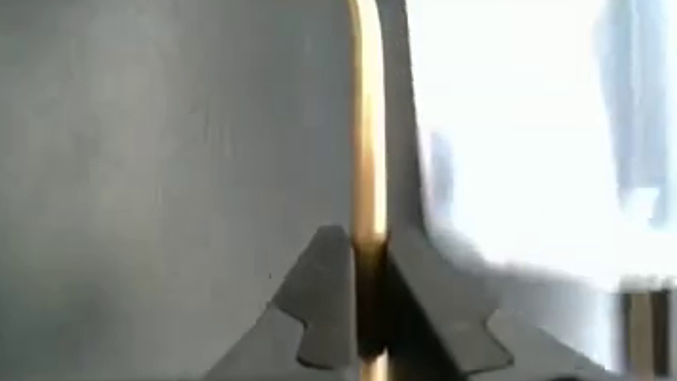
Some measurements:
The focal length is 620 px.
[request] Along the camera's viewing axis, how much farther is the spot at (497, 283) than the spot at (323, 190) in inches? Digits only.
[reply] 1.7
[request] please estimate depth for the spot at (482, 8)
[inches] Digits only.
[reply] 12.0
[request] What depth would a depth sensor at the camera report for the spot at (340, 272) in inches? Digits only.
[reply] 3.3
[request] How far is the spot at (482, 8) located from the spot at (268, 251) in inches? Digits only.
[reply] 6.5
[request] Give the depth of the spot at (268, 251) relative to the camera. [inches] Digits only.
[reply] 9.1
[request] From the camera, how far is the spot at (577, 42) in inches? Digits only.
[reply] 13.6
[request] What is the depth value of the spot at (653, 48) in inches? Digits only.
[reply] 12.5
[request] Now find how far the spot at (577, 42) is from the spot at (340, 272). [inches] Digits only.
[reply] 12.1
